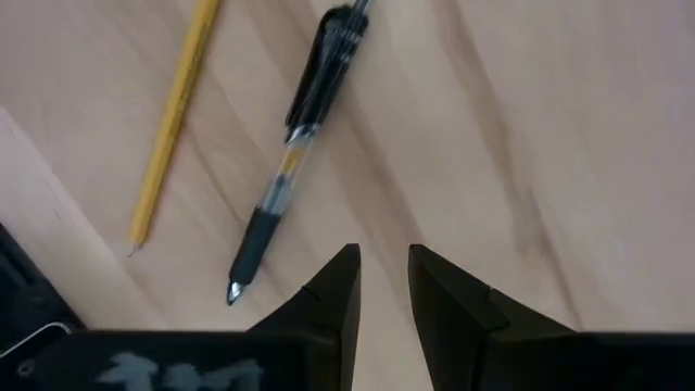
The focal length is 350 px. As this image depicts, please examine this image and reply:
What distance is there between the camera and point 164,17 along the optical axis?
0.14m

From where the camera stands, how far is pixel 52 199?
16.5cm

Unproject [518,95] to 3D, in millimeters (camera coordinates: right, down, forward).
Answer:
(64, -39, 132)

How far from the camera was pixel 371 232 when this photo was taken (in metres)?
0.15

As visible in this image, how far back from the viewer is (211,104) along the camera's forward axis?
0.14 m

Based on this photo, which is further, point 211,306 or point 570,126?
point 211,306

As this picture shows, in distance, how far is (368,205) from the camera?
0.15 metres

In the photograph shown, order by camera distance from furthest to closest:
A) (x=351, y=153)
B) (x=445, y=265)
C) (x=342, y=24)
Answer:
(x=351, y=153) → (x=342, y=24) → (x=445, y=265)

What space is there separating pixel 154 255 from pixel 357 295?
12.9 centimetres

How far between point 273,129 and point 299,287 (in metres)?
0.07

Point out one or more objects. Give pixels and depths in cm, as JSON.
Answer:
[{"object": "yellow pencil", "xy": [174, 120], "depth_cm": 14.3}, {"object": "dark pen", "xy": [290, 152], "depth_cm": 13.9}]

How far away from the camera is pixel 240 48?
0.14 meters

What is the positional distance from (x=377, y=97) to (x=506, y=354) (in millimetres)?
107

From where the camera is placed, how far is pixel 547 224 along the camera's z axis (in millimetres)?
147

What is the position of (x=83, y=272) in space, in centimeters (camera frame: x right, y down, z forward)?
(-13.5, 3.8, 17.7)

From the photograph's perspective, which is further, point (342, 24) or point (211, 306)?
point (211, 306)

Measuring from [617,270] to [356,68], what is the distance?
5.53 inches

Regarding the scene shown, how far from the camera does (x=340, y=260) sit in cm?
9.1
